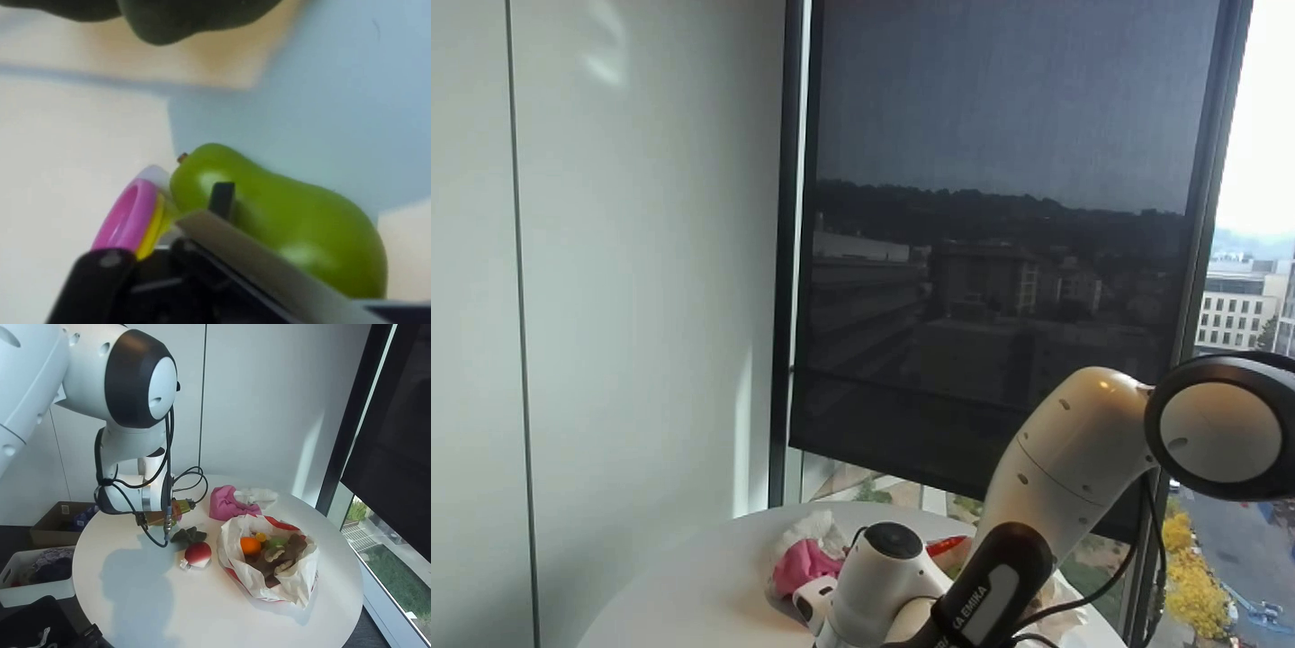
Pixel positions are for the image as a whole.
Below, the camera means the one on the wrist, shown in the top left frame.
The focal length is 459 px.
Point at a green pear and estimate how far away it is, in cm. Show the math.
Location: (318, 220)
Edge pixels: (174, 171), (387, 264)
Span in pixels = sqrt((387 - 174)^2 + (264 - 171)^2) = 232 px
Actual span ≈ 9.5 cm
Distance = focal length * actual span / span in pixels = 459 * 9.5 / 232 = 18.8 cm
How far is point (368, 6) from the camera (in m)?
0.155
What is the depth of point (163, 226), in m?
0.189
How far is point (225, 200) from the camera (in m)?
0.139
